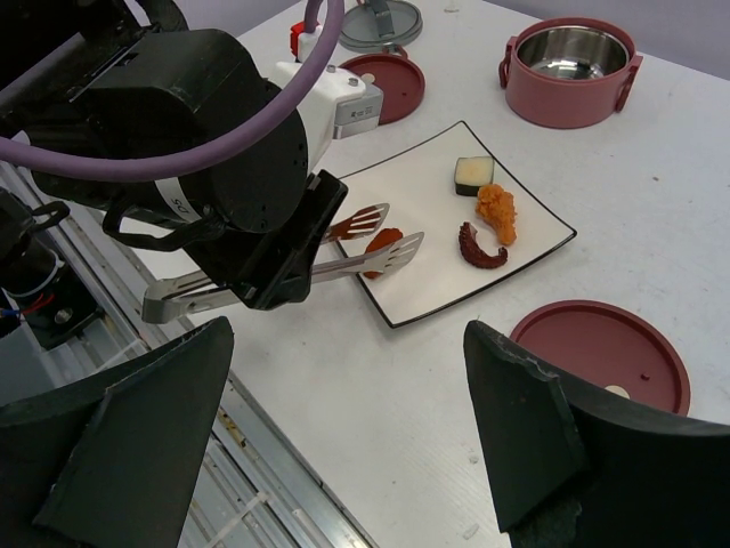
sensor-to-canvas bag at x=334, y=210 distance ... not in this picture
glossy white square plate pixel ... x=440, y=280
